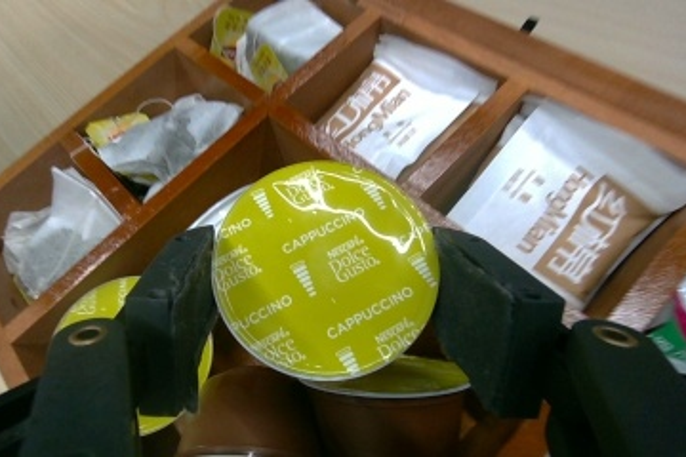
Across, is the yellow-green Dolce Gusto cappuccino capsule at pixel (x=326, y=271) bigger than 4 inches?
no

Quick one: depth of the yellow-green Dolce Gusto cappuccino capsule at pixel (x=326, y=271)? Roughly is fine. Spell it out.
three inches

